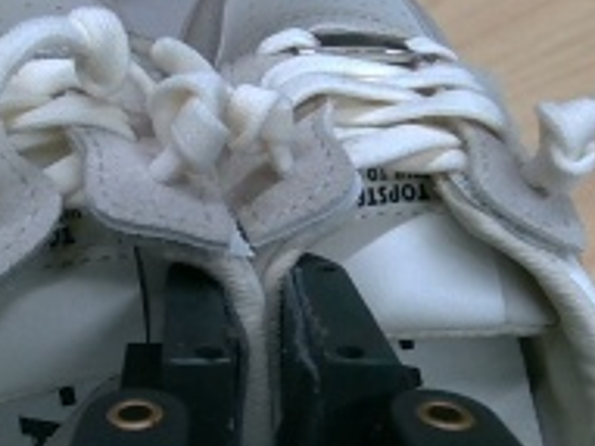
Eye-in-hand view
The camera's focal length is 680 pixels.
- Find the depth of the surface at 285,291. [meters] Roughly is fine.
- 0.09 m or so.
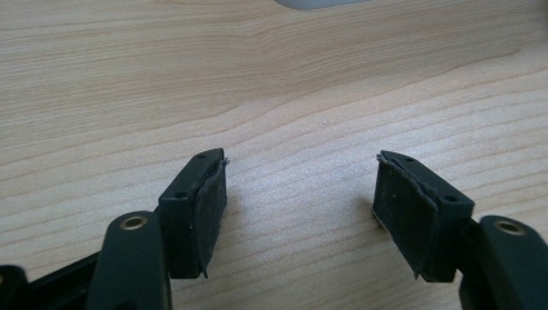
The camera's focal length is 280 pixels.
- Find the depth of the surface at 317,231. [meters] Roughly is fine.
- 0.10 m or so.
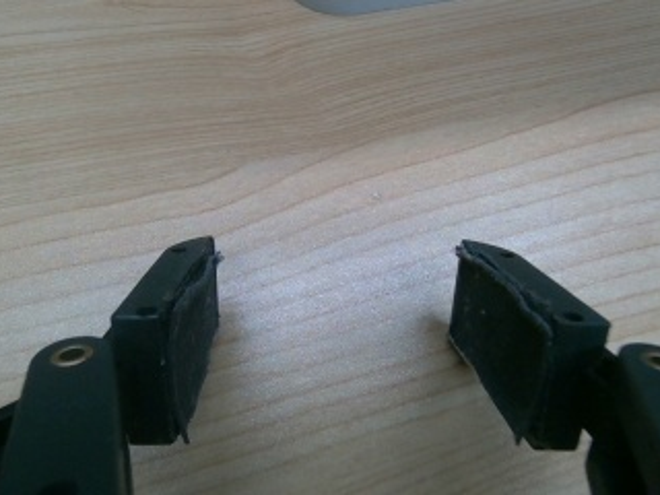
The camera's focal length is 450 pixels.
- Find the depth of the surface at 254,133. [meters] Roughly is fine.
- 0.14 m or so.
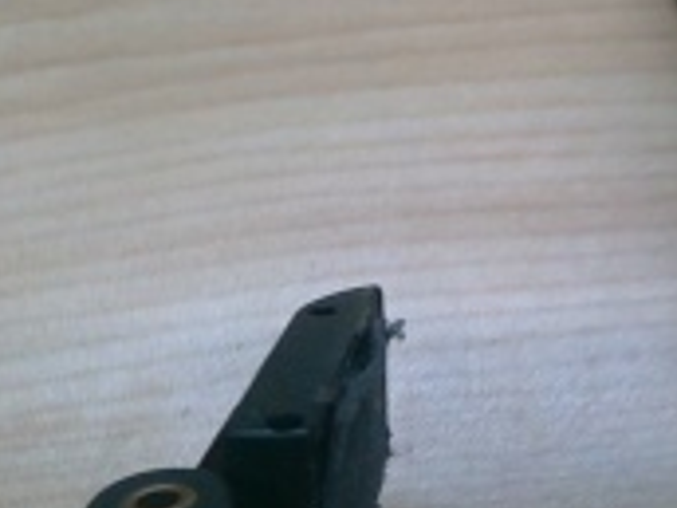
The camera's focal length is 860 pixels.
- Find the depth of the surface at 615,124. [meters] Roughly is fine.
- 0.16 m or so.
